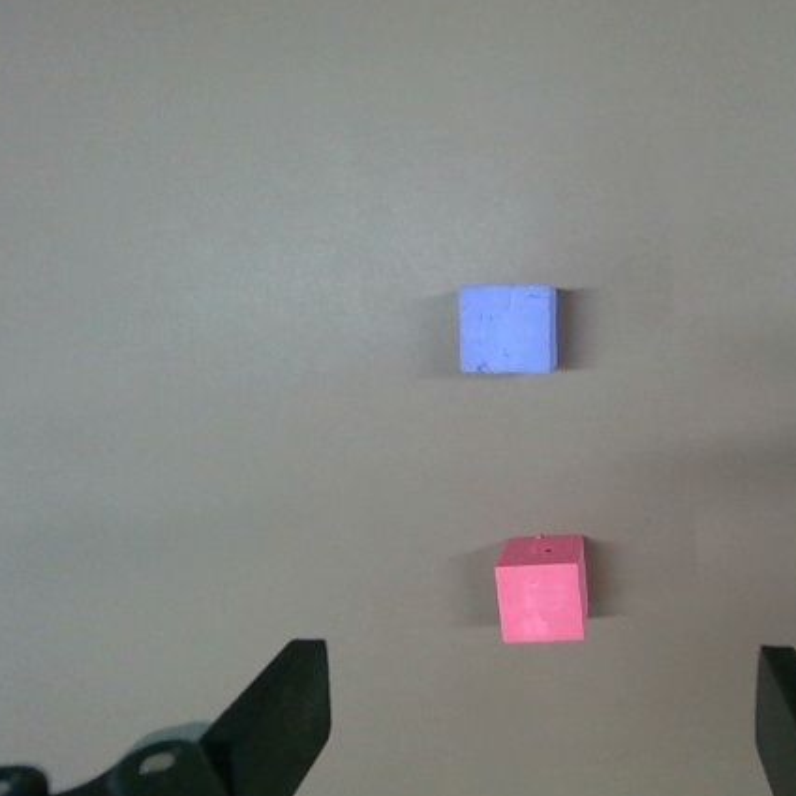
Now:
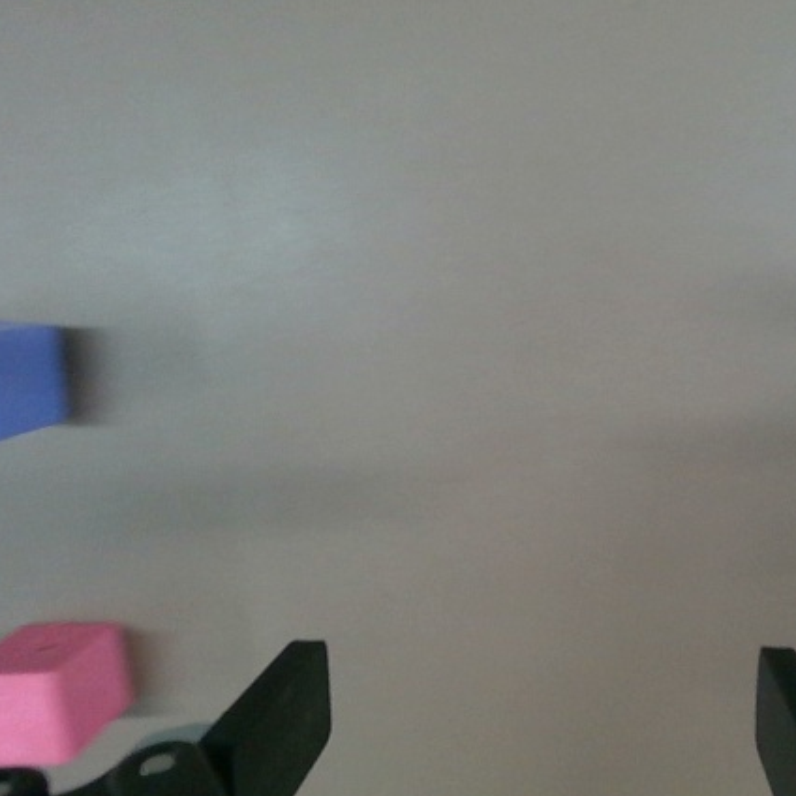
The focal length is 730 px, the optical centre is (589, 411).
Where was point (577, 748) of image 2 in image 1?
out of view
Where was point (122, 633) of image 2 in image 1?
[586, 544]
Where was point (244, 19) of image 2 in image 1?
[731, 44]
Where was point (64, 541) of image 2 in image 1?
[547, 467]
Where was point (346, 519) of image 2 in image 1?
[780, 445]
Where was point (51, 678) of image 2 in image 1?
[575, 568]
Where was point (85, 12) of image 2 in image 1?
[610, 45]
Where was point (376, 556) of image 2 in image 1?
out of view
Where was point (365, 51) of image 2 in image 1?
out of view
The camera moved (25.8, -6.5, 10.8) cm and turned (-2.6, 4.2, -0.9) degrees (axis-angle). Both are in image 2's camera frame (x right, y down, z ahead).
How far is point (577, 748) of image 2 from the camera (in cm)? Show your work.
In image 1: out of view, so can't triangulate
Estimated depth ~ 49.4 cm
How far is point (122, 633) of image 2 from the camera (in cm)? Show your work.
In image 1: (586, 544)
Lens distortion: small
Corrected for the turn = (586, 544) rotated by (2.6, -4.2, 0.9) degrees = (531, 510)
Disparity in x = 531 - 122 = 409 px
Pixels from centre = 531 - 589 = -58 px
Depth = (focal length * move right - pixels from centre * move ahead) / disparity = (730 * 25.8 - (-58) * 10.8) / 409 = (18834 - (-626.4)) / 409 = 19460.4 / 409 = 47.6 cm
